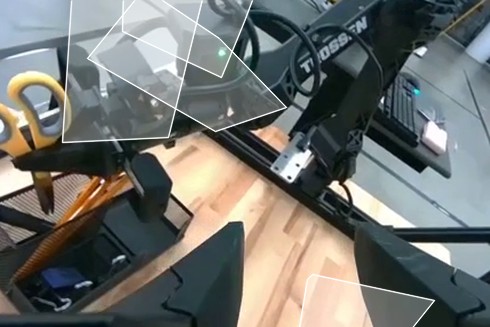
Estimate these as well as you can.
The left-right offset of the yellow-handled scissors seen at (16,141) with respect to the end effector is 21.0 cm left.
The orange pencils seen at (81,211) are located 33.4 cm from the end effector's fingertips.
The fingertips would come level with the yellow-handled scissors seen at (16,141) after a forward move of 18.5 cm.
